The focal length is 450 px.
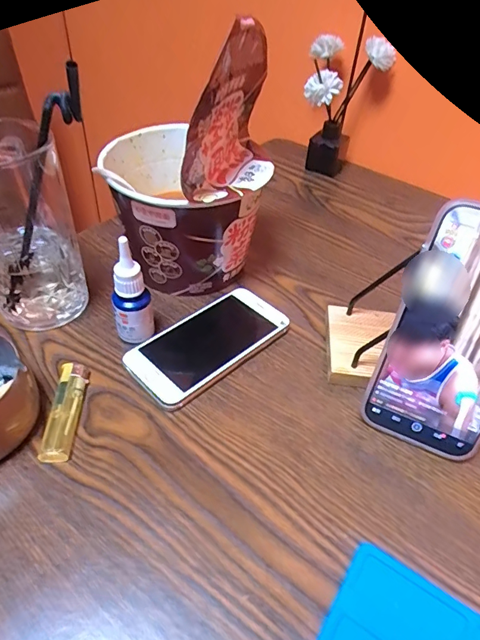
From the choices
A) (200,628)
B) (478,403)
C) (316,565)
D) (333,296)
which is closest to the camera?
(200,628)

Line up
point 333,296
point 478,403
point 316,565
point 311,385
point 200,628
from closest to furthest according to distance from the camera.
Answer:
1. point 200,628
2. point 316,565
3. point 478,403
4. point 311,385
5. point 333,296

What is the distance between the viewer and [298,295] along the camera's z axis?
0.44 m

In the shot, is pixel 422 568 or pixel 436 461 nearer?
pixel 422 568

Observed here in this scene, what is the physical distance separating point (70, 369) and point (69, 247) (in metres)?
0.10

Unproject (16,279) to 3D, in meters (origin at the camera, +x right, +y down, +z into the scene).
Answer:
(-0.175, -0.032, 0.351)

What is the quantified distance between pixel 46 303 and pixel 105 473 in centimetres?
15.5

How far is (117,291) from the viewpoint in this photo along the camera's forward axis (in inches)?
13.51

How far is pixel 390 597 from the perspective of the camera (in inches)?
9.79

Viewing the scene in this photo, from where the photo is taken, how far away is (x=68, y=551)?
258mm

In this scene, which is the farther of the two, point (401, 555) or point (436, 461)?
point (436, 461)

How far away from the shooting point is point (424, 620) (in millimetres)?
242

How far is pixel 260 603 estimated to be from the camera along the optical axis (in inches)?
9.67

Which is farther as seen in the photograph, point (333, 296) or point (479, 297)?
point (333, 296)

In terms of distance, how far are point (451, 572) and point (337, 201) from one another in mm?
439

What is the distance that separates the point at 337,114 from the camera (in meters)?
0.59

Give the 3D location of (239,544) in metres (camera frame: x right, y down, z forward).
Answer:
(-0.001, 0.134, 0.267)

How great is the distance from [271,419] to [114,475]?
11.4 cm

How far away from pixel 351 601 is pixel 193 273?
27.2 centimetres

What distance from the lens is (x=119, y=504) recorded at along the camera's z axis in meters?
0.28

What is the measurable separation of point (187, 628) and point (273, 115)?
62.6 cm

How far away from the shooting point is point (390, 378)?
1.027ft

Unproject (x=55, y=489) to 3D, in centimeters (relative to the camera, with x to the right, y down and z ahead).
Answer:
(-11.6, 10.7, 28.3)
